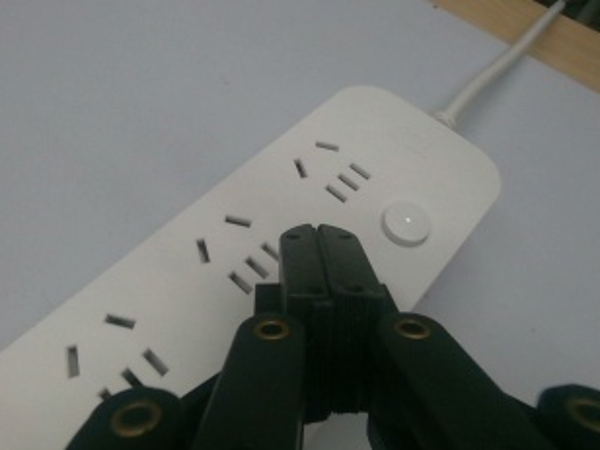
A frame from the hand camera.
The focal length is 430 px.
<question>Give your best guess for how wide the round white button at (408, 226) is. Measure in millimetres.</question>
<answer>Around 14 millimetres across.</answer>
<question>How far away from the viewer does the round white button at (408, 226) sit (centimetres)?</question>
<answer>Estimated at 12.6 centimetres.</answer>
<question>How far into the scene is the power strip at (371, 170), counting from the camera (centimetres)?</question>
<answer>That's 13.8 centimetres.</answer>
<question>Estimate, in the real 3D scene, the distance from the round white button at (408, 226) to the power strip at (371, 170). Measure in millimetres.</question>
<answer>Just about 24 millimetres.</answer>
